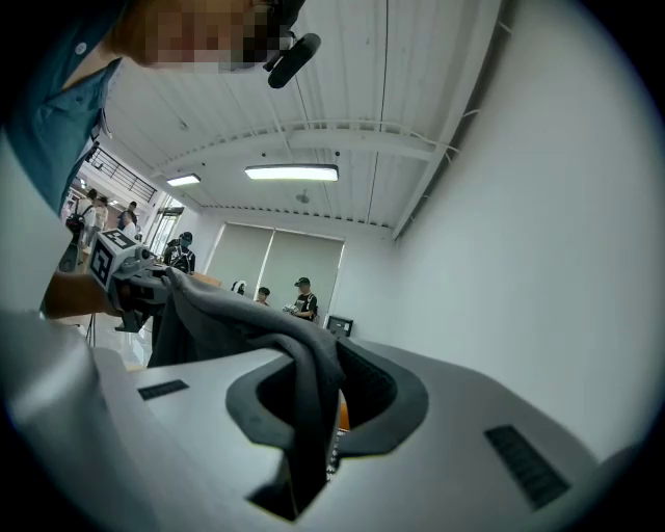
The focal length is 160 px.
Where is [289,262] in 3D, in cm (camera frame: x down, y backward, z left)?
(-1.0, -329.5, 94.4)

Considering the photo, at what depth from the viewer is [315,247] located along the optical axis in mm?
3286

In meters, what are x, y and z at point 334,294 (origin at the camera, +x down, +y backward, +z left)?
(0.599, -2.898, -0.018)

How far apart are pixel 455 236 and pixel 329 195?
1968 mm

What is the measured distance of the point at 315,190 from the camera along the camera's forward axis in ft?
7.832

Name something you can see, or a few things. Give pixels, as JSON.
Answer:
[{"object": "cloth", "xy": [302, 364]}]

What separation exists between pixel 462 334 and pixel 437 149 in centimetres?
144.5

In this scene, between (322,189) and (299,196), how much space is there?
19.89 inches

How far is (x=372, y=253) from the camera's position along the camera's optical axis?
2994 mm

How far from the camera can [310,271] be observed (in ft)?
10.395

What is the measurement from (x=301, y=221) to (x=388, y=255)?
195.7 centimetres

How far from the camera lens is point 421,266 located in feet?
5.532

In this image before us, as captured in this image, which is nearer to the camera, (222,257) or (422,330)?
(422,330)

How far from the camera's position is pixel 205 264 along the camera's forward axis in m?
3.402

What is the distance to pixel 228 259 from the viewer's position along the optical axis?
3.511 metres

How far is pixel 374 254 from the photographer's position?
298.1 centimetres

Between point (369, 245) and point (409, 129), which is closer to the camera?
point (409, 129)

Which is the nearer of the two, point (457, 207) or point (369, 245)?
point (457, 207)
